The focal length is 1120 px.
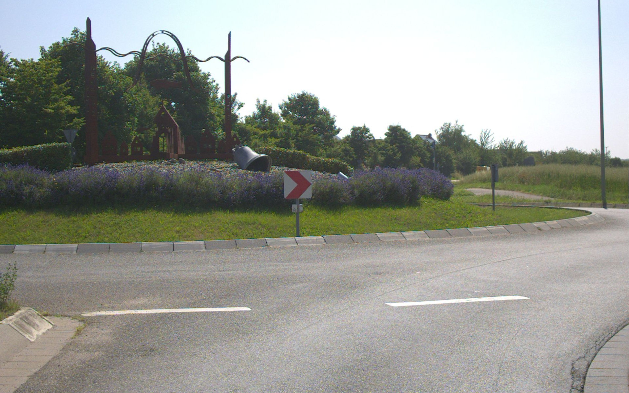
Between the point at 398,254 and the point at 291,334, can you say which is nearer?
the point at 291,334

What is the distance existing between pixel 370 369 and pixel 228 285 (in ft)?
17.0

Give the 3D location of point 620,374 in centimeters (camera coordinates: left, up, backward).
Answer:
(-225, -132, -821)

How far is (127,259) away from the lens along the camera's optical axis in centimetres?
1629

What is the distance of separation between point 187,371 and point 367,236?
1103cm

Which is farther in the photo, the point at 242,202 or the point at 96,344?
the point at 242,202

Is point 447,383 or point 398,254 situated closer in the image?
point 447,383

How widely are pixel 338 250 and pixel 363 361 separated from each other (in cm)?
877

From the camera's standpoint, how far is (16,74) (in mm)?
54674

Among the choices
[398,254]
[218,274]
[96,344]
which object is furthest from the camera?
[398,254]

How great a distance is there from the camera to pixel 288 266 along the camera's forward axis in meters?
15.3

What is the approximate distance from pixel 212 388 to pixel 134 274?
7022 mm

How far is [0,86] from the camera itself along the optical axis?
54.5 metres

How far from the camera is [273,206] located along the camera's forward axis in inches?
888

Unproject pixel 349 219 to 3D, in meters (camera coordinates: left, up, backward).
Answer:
(-0.73, -0.53, -22.08)

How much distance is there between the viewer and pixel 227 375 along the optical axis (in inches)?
317

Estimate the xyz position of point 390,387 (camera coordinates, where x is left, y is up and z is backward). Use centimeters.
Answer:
(-54, -133, -768)

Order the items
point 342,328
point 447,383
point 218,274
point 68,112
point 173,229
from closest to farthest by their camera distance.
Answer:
point 447,383 → point 342,328 → point 218,274 → point 173,229 → point 68,112

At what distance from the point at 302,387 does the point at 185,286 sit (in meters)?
5.66

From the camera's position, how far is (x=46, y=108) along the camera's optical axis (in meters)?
54.0

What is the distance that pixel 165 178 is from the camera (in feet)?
73.2

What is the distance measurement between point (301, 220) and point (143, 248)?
175 inches

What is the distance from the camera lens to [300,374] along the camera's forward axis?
26.5 feet
